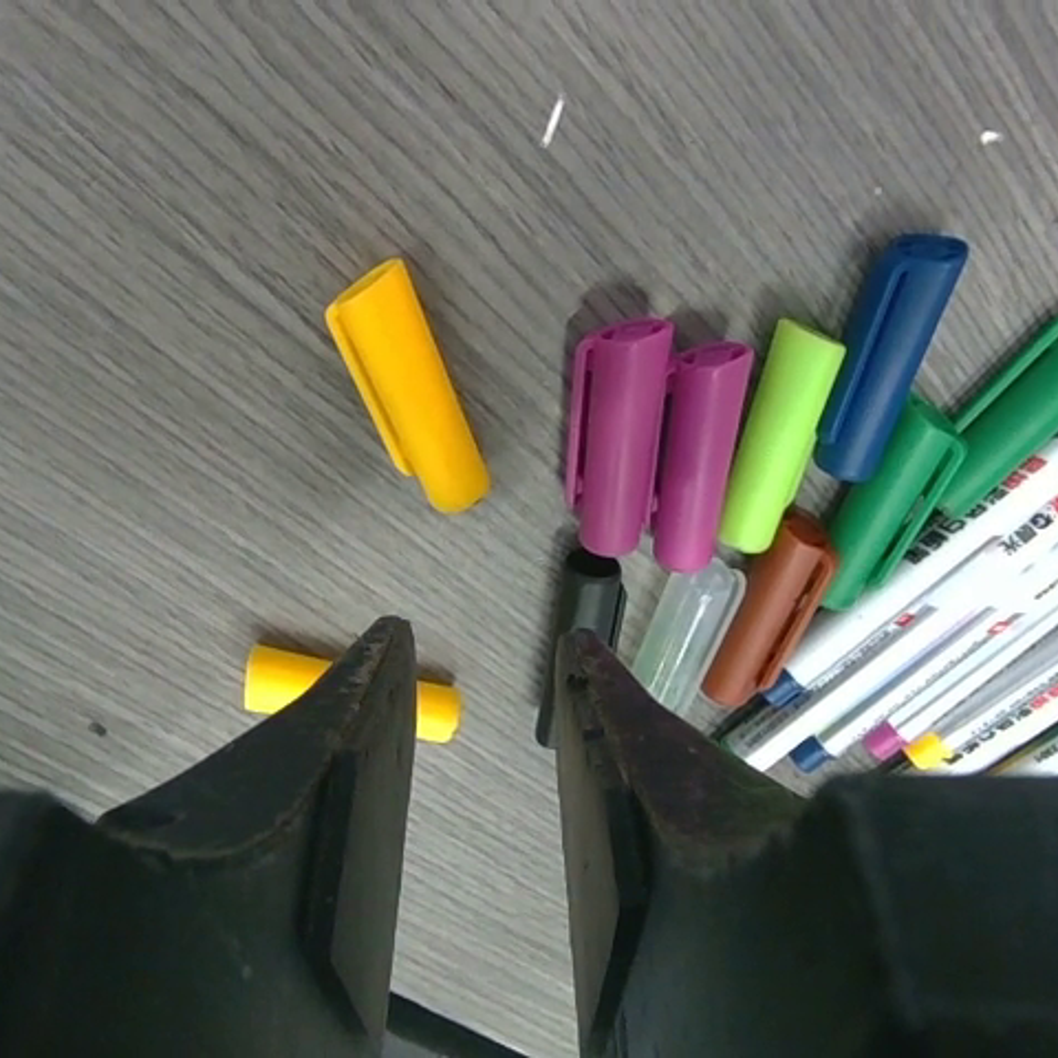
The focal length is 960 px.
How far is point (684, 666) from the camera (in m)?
0.187
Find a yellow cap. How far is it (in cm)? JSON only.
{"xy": [411, 417], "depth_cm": 14.9}
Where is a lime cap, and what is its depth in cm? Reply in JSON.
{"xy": [779, 430], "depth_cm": 15.9}
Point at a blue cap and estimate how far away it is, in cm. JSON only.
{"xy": [895, 355], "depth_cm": 15.3}
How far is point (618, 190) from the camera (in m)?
0.145
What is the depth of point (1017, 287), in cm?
16.1
